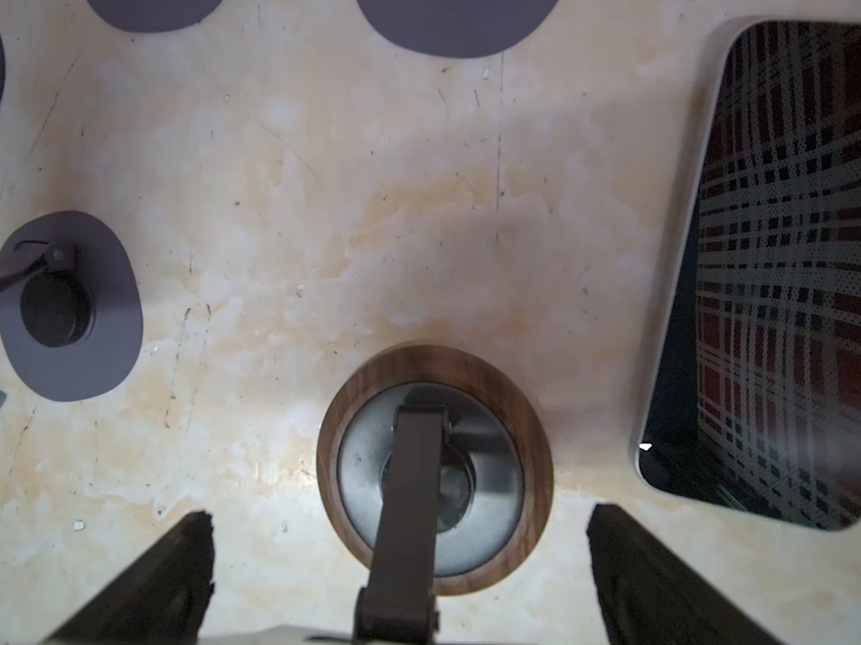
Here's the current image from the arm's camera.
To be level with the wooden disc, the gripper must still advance 7 cm.
